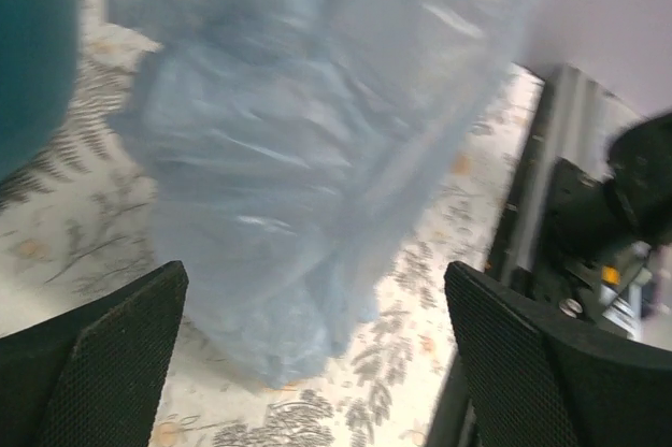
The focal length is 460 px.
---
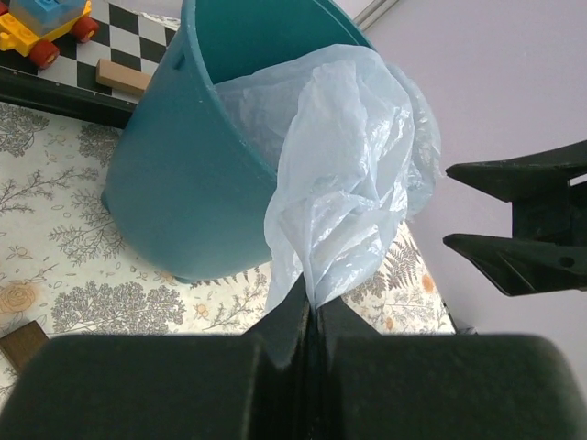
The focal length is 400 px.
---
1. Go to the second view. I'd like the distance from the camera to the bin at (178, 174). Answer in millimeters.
The camera is 298 mm from the bin at (178, 174).
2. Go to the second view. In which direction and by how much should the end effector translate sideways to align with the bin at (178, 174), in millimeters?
106 mm left to line up with the bin at (178, 174).
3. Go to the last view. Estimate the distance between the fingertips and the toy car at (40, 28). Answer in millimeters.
That's about 414 mm.
